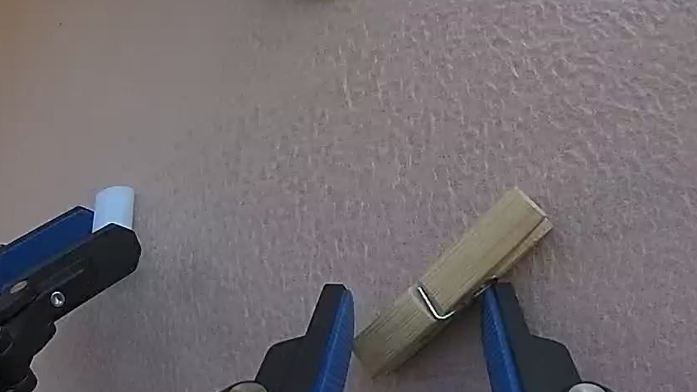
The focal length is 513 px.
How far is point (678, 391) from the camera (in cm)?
10.3
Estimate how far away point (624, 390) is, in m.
0.108
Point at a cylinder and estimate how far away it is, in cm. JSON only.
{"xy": [113, 208], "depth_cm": 17.8}
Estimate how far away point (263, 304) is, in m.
0.151
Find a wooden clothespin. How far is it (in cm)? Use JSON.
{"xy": [455, 282], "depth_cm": 12.2}
